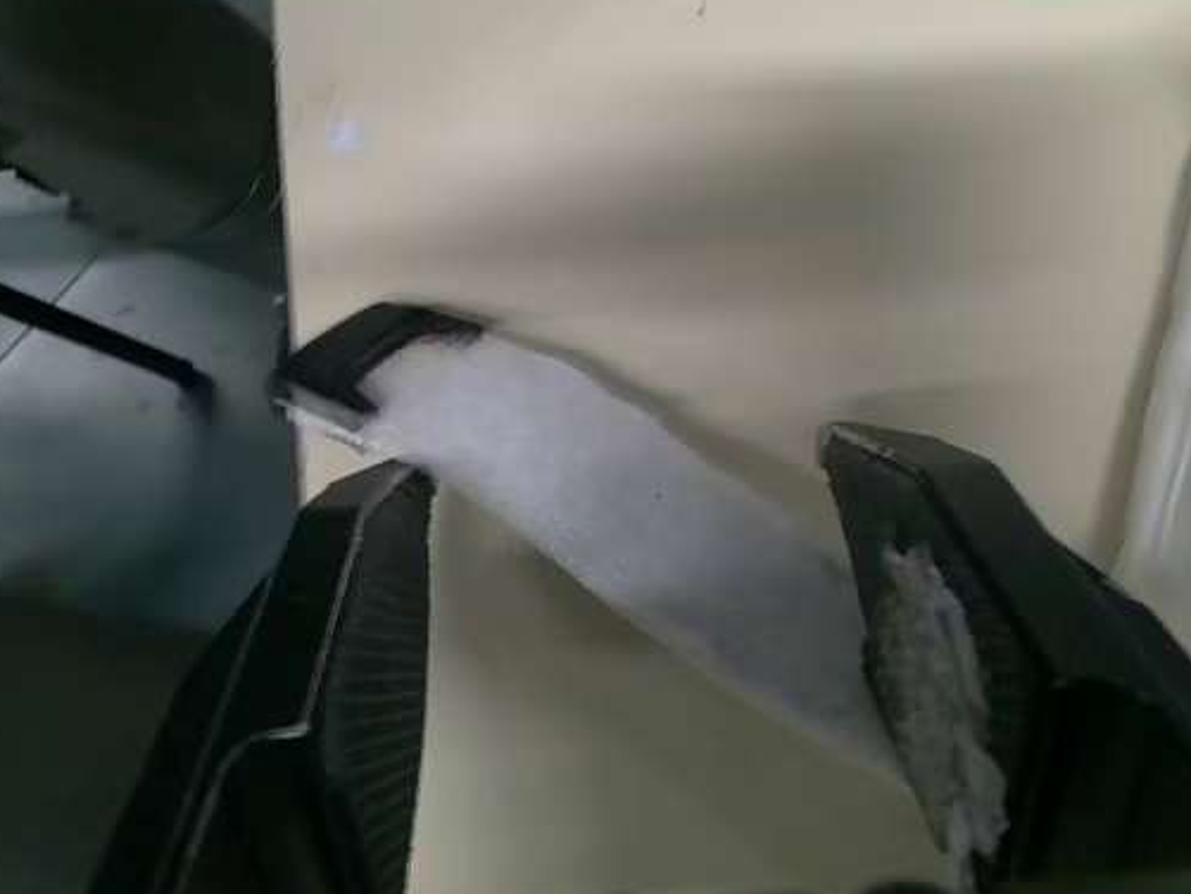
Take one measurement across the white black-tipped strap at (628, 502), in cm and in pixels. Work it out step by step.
True size ~ 2.2 cm
Edges: (580, 582), (678, 422)
Size in the image = sqrt((678 - 580)**2 + (582 - 422)**2) = 188 px
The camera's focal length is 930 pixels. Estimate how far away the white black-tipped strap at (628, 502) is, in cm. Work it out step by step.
Distance from the camera = focal length * true size / size in the image = 930 * 2.2 / 188 = 10.9 cm
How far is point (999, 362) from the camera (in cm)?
11.2
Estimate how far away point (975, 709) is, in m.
0.069
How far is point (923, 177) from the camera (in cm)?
12.0
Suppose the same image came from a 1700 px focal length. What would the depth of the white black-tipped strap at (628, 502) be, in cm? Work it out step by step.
Distance from the camera = focal length * true size / size in the image = 1700 * 2.2 / 188 = 19.9 cm
